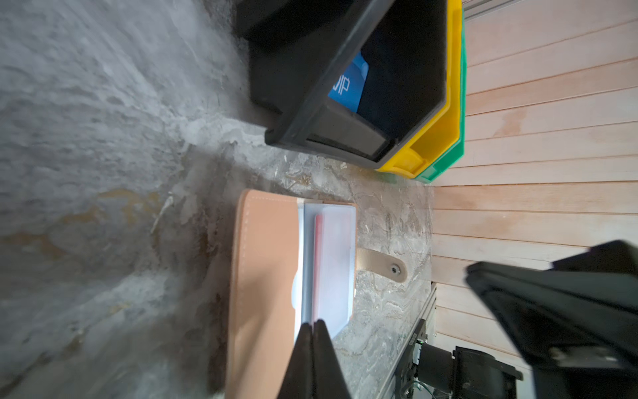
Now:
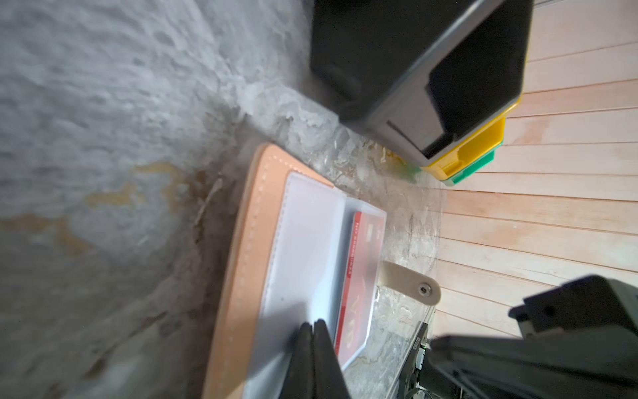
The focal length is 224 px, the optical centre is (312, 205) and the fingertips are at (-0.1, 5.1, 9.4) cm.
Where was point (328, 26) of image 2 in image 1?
[262, 65]
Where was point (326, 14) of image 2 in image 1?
[260, 55]
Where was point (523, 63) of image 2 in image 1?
[444, 71]
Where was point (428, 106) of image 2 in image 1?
[351, 120]
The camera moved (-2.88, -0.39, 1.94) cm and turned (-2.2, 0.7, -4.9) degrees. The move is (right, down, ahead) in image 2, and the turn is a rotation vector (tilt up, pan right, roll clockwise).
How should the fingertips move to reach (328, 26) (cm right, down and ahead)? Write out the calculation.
Same point in image 1: (262, 65)
Lens distortion: small
With the camera's turn undone = (262, 65) rotated by (2.2, -0.7, 4.9) degrees = (271, 48)
Parallax in x = 271 - 328 = -57 px
Pixels from centre = 271 - 312 = -41 px
Depth = (focal length * move right - pixels from centre * move ahead) / parallax = (224 * (-2.88) - (-41) * 1.94) / (-57) = (-645.12 - (-79.54)) / (-57) = -565.58 / (-57) = 9.9 cm
Right of the camera: about 0.7 cm
Down from the camera: about -7.4 cm
From the fingertips = (right, down, depth) - fingertips = (0.7, -7.4, 9.9) - (-0.1, 5.1, 9.4) = (0.8, -12.5, 0.5) cm
Between the fingers? no
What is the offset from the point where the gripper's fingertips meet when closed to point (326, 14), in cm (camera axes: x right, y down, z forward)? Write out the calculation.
Same point in image 1: (260, 55)
Lens distortion: small
With the camera's turn undone = (260, 55) rotated by (2.2, -0.7, 4.9) degrees = (269, 38)
Parallax in x = 269 - 326 = -57 px
Pixels from centre = 269 - 312 = -43 px
Depth = (focal length * move right - pixels from centre * move ahead) / parallax = (224 * (-2.88) - (-43) * 1.94) / (-57) = (-645.12 - (-83.42)) / (-57) = -561.7 / (-57) = 9.9 cm
Right of the camera: about 0.6 cm
Down from the camera: about -7.9 cm
From the fingertips = (right, down, depth) - fingertips = (0.6, -7.9, 9.9) - (-0.1, 5.1, 9.4) = (0.7, -13.0, 0.5) cm
Between the fingers? no
